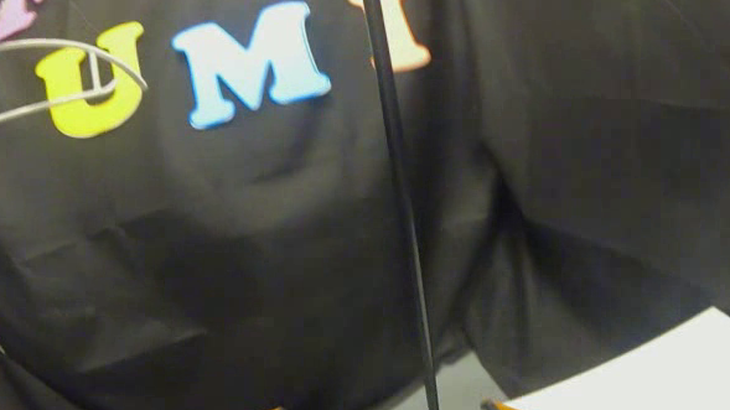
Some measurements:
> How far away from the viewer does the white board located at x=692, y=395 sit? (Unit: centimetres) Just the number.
40.4
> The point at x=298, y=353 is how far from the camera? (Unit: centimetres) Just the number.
107.4
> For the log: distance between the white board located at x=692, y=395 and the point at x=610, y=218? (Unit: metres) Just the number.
0.477
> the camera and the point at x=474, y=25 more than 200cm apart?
No.
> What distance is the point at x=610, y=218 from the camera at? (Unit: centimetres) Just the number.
76.1
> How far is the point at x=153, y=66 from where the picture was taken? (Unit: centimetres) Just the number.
86.7
